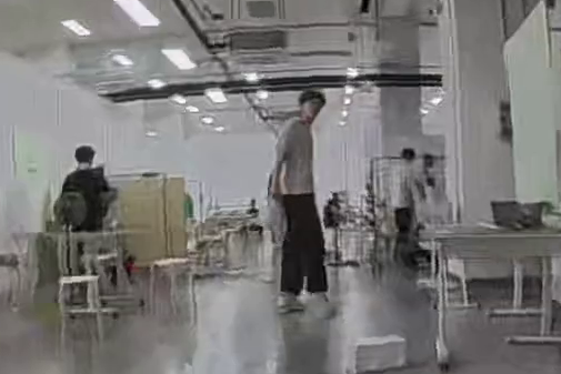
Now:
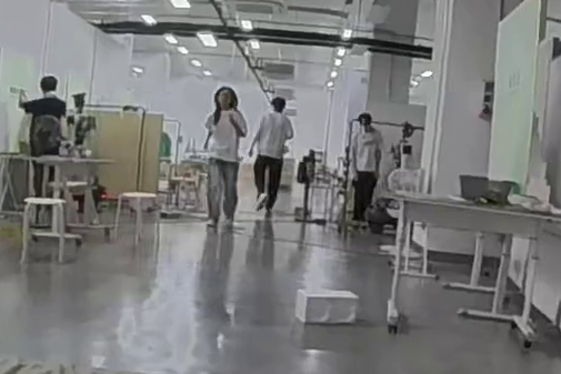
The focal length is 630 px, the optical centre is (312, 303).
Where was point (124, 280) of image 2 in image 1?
[166, 349]
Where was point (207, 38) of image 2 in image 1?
[215, 94]
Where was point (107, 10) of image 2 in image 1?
[113, 80]
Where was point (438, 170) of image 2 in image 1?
[465, 198]
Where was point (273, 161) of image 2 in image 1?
[298, 208]
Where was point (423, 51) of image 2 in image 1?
[431, 79]
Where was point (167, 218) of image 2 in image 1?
[199, 279]
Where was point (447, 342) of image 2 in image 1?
out of view
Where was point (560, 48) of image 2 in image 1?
out of view
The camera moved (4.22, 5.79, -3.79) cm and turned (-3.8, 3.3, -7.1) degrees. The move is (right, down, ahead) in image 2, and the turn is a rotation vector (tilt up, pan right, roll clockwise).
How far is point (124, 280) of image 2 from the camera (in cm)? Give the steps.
Same point in image 1: (166, 349)
Lens distortion: small
Without the rotation = (166, 349) rotated by (3.8, -3.3, 7.1) degrees = (126, 287)
Shift in y = 287 - 280 = 7 px, too small to triangulate
Estimated depth ≈ 408.5 cm
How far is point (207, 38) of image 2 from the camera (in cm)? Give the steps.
Same point in image 1: (215, 94)
Lens distortion: too large to triangulate
Estimated depth ≈ 693.0 cm
